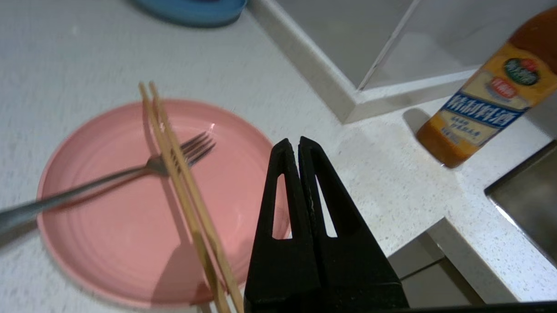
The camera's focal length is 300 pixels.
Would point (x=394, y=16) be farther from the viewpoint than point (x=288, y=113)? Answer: No
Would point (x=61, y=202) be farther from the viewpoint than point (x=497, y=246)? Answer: No
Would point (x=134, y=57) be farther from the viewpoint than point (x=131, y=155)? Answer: Yes
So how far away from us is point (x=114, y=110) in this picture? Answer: Point (x=114, y=110) sits about 10.7 inches away.
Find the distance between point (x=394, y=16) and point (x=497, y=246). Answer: Estimated: 12.1 inches.
